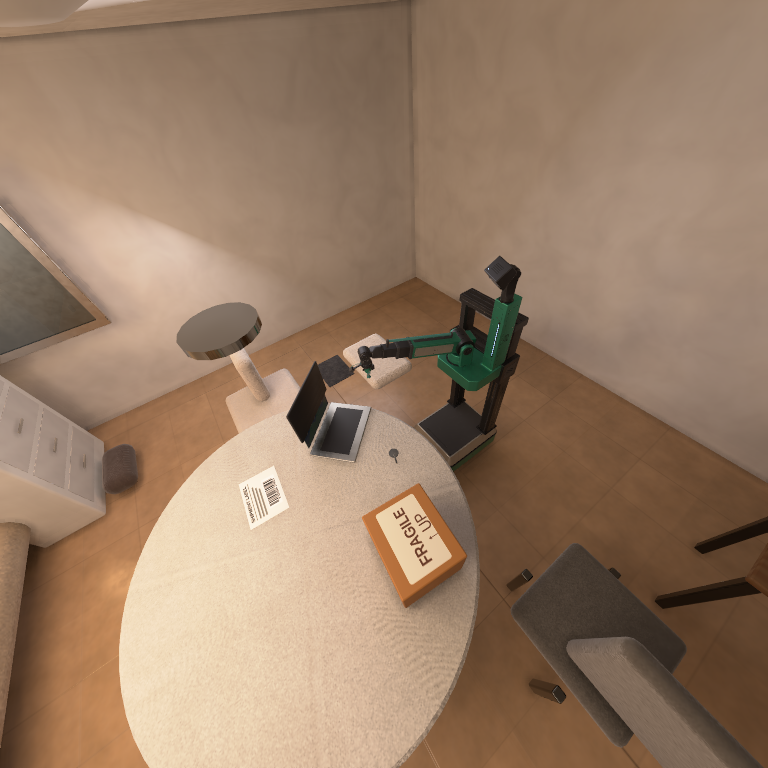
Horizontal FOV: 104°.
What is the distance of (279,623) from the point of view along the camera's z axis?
1321mm

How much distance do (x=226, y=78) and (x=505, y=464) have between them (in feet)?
12.315

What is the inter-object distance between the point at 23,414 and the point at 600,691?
3976 mm

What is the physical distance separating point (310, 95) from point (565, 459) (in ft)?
12.586

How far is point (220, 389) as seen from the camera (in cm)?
341.7

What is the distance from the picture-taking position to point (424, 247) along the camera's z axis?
4126 mm

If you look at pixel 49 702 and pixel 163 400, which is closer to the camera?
pixel 49 702

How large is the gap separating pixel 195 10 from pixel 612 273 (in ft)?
10.728

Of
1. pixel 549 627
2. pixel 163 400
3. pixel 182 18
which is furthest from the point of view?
pixel 163 400

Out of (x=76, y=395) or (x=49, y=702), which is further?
(x=76, y=395)

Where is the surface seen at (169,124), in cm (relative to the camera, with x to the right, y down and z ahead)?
(-162.4, -196.4, 226.6)

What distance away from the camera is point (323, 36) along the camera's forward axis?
246.7cm

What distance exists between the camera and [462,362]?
1799 millimetres

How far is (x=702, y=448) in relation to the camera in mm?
2433

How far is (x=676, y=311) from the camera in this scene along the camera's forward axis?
2.167 meters

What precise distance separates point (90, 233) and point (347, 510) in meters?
2.924

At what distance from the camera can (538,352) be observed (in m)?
3.316

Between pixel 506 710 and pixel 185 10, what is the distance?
168.70 inches

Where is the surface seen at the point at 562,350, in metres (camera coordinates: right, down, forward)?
(1.855, -0.348, 3.111)

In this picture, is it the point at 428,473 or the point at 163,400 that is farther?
the point at 163,400

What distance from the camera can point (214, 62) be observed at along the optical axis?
87.17 inches

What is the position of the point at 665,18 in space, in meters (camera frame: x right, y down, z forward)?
(1.502, -1.950, 1.597)

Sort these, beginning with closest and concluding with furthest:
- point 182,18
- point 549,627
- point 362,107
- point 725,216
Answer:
1. point 549,627
2. point 725,216
3. point 182,18
4. point 362,107
